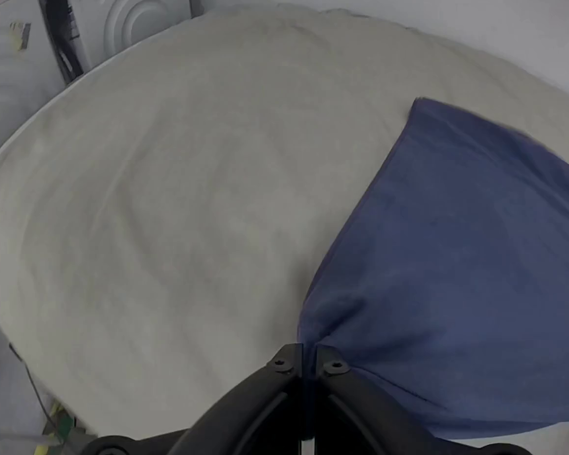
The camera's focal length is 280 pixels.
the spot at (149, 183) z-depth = 0.269 meters
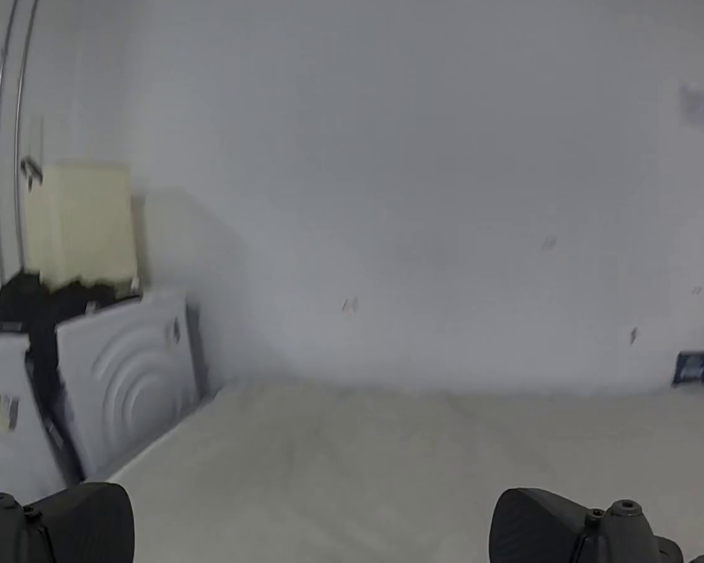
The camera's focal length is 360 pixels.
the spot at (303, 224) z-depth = 1.199 meters
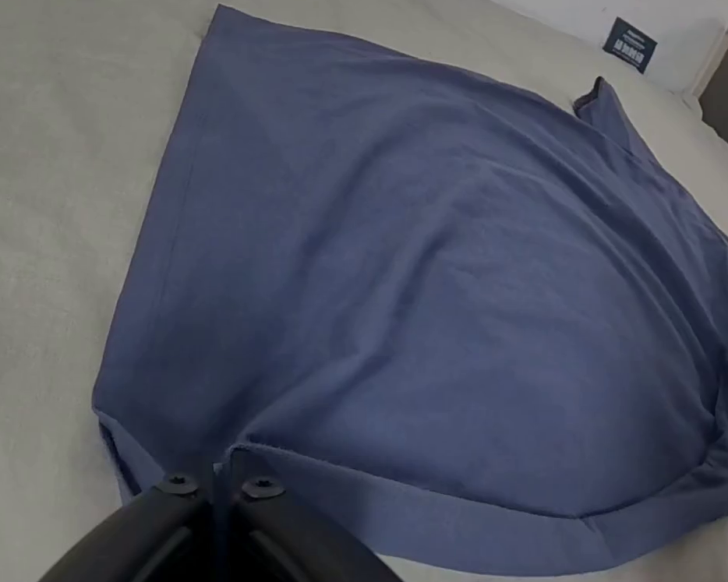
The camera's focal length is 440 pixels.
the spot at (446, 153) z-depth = 0.341 meters
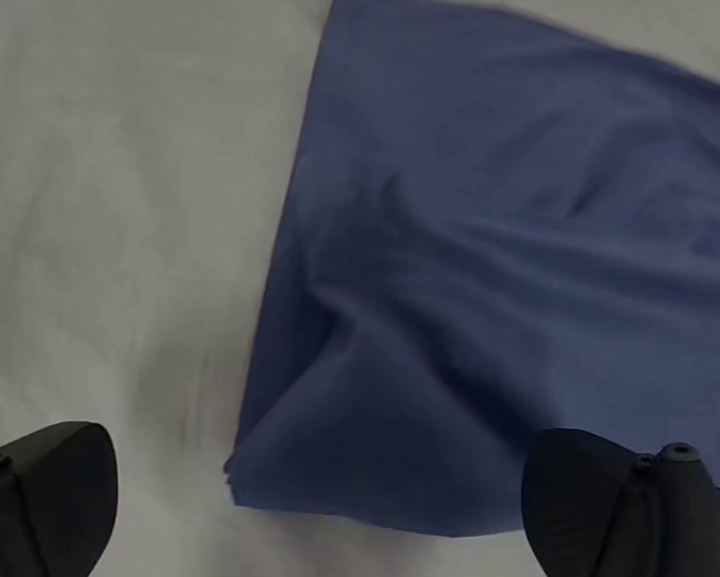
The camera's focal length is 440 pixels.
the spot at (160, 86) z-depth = 0.221 meters
